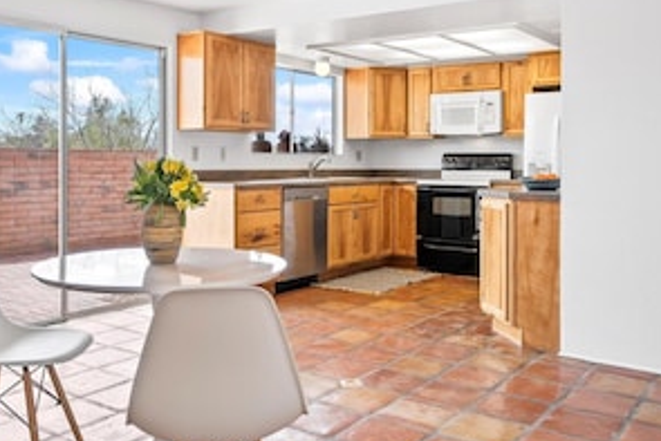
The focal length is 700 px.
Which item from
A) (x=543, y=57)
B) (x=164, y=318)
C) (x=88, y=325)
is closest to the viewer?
(x=164, y=318)

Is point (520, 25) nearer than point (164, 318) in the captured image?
No

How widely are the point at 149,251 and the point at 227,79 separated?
326cm

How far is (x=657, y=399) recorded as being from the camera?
326 cm

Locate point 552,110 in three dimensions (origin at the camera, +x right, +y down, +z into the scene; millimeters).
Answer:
(1880, -942, 5892)

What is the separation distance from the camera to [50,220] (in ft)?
16.1

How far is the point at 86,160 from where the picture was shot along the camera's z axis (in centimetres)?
494

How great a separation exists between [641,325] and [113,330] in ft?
10.1

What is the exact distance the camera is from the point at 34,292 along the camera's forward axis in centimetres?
517

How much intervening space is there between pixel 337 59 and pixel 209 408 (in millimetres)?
5423

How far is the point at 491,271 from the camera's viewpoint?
4426mm

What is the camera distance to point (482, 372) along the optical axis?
3.63 metres

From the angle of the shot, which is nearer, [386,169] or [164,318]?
[164,318]

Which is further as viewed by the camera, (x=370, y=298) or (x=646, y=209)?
(x=370, y=298)

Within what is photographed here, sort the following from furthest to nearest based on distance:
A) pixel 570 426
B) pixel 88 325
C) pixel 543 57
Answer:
pixel 543 57 > pixel 88 325 > pixel 570 426

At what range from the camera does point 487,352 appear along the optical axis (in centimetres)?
398

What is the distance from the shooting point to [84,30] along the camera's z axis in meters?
4.75

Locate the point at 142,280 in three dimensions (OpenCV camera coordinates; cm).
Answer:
(-57, 18, 215)

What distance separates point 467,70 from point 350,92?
4.05 ft

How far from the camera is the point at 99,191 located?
5.20 m

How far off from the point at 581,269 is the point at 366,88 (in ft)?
12.3

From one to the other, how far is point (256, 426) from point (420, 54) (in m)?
5.18

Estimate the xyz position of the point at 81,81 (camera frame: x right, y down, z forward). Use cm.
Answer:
(-172, -97, 482)
